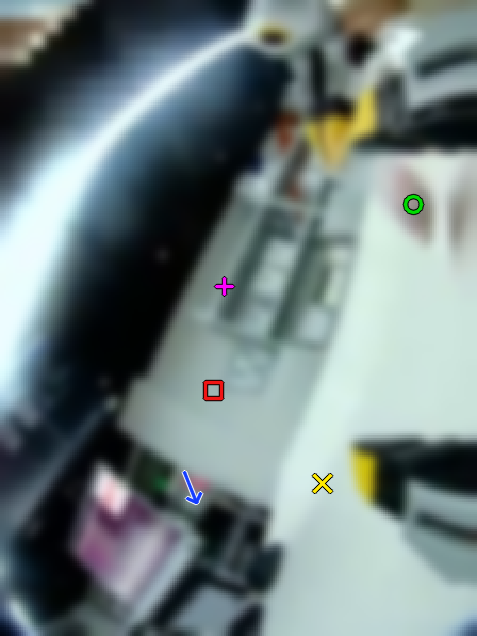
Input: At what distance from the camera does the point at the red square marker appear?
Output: 10 feet
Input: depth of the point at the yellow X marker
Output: 1 foot
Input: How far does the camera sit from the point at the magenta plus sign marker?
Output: 9 feet
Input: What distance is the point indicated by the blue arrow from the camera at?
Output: 9 feet
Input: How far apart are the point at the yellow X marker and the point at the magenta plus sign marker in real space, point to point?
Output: 8 feet
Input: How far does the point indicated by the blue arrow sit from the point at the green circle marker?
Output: 12 feet
